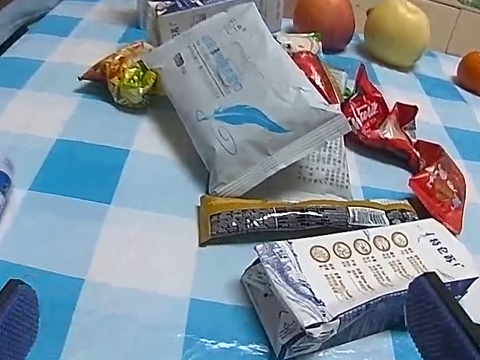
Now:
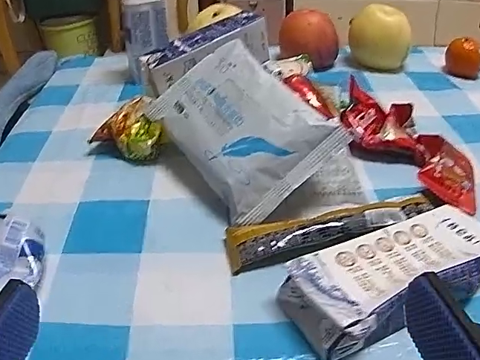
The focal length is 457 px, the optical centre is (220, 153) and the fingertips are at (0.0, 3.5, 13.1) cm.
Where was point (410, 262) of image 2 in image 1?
[385, 271]
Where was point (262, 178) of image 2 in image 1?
[250, 150]
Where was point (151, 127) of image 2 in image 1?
[145, 75]
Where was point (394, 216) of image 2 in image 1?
[377, 219]
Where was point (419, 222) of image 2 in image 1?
[401, 230]
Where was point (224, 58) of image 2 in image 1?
[234, 19]
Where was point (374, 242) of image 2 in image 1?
[352, 241]
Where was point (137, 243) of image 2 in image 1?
[108, 194]
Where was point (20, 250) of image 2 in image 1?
out of view
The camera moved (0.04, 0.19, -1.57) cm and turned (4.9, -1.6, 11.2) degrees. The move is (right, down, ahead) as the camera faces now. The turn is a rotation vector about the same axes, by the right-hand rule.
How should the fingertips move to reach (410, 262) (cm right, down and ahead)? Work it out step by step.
Same point in image 1: (385, 271)
Lens distortion: too large to triangulate
Estimated depth ≈ 23.6 cm
Right of the camera ≈ 10.7 cm
Down from the camera ≈ 6.2 cm
Offset = (right, down, depth) − fingertips = (10.7, 6.2, 23.6) − (0.0, 3.5, 13.1) = (10.7, 2.7, 10.5) cm
Would closing now pinch that exact spot? no
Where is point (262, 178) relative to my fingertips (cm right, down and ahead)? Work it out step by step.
Same point in image 1: (250, 150)
Lens distortion: small
Corrected for the turn = (250, 150) rotated by (-4.9, 1.6, -11.2) degrees = (266, 182)
Shift in x = 266 − 262 = 4 px, too small to triangulate
Estimated depth ≈ 29.5 cm
Right of the camera = (x − centre x) × depth / focal length = (262 − 220) × 29.5 / 457 = 2.7 cm
Down from the camera = (y − centre y) × depth / focal length = (178 − 153) × 29.5 / 457 = 1.6 cm
Offset = (right, down, depth) − fingertips = (2.7, 1.6, 29.5) − (0.0, 3.5, 13.1) = (2.7, -1.9, 16.4) cm
Would closing now pinch that exact spot? no
